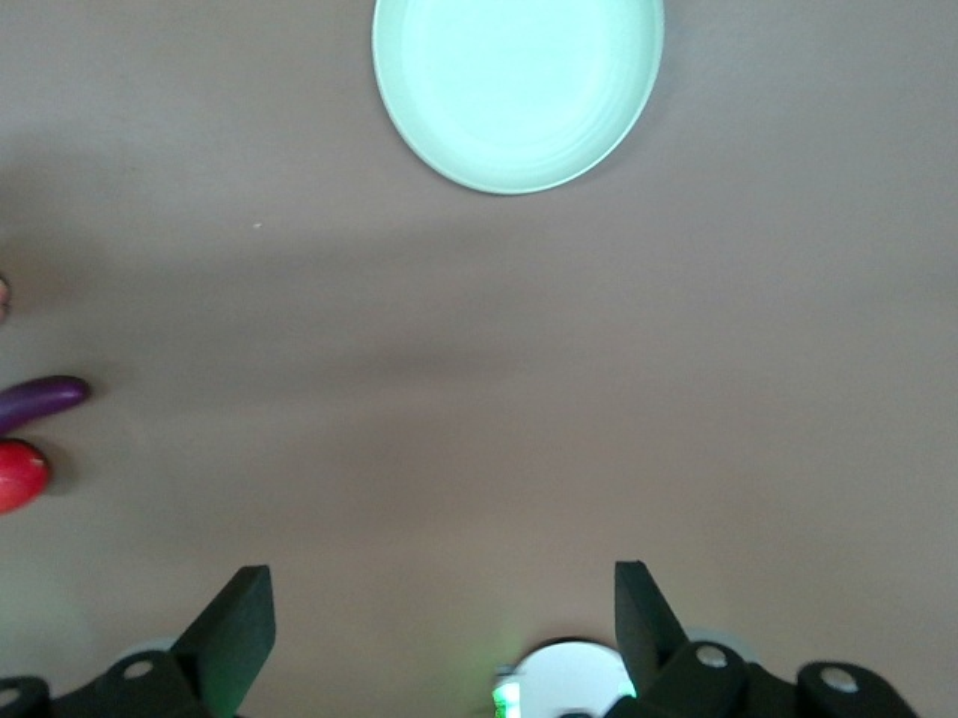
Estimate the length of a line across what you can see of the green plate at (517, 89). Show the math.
Actual size ~ 21.5 cm
Edge pixels: (382, 97), (648, 97)
Size in pixels = 648 - 382 = 266 px
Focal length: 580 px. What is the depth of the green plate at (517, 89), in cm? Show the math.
Depth = focal length * actual size / size in pixels = 580 * 21.5 / 266 = 46.9 cm
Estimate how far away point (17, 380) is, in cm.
60.8
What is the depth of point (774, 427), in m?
0.571
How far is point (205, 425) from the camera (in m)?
0.612
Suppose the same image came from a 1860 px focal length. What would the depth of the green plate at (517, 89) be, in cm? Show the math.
Depth = focal length * actual size / size in pixels = 1860 * 21.5 / 266 = 150.3 cm
